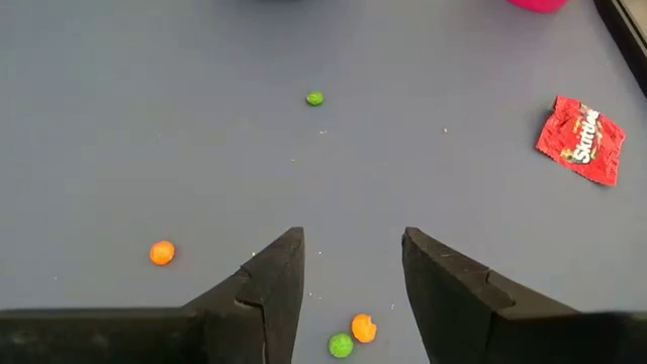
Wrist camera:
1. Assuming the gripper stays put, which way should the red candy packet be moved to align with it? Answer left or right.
Left.
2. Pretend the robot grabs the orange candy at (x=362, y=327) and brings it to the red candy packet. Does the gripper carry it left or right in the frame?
Right.
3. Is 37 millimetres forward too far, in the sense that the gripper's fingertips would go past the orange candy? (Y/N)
N.
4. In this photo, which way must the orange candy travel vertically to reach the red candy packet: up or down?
Up.
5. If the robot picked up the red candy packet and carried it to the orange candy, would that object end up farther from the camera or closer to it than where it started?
Closer.
